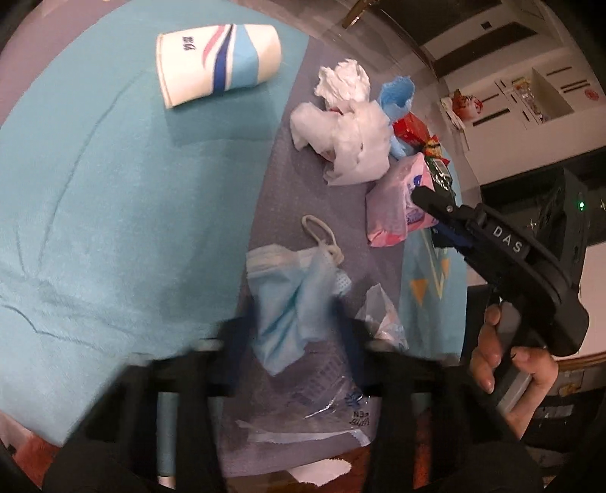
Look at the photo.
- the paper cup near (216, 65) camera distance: 112 millimeters
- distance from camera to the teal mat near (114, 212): 107 millimeters
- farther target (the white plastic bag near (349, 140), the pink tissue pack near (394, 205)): The pink tissue pack
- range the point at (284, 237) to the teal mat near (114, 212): 116 millimeters
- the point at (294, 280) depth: 132 millimeters
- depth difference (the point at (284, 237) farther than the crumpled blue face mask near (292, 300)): 34 millimeters
